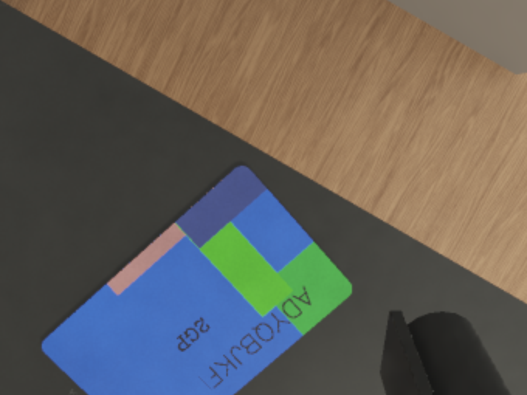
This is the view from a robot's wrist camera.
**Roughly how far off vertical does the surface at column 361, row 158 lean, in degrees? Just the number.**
90

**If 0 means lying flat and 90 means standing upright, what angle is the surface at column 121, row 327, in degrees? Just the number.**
0

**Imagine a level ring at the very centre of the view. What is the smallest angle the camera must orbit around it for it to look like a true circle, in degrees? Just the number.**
8

